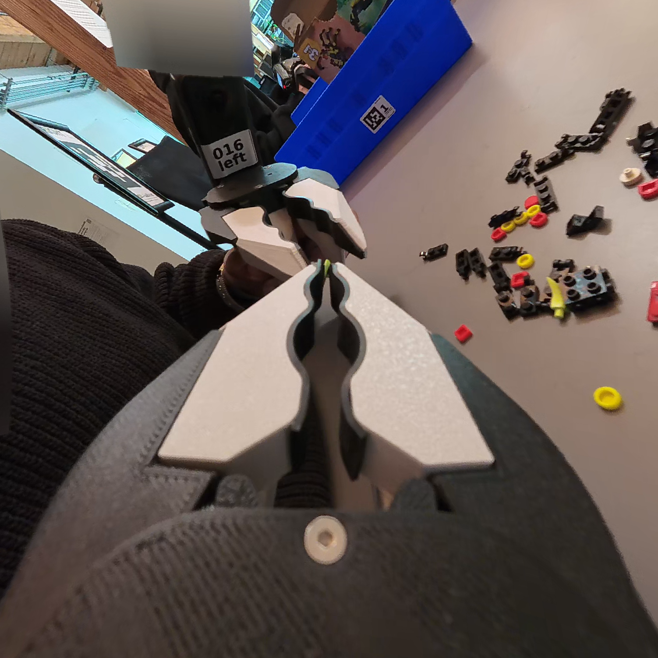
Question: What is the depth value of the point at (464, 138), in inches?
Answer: 12.1 in

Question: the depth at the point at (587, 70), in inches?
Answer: 8.8 in

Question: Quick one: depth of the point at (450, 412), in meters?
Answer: 0.075 m

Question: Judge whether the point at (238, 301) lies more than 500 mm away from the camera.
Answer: no

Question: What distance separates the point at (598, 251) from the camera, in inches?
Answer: 6.5 in

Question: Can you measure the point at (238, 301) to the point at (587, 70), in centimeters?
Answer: 32.4 cm

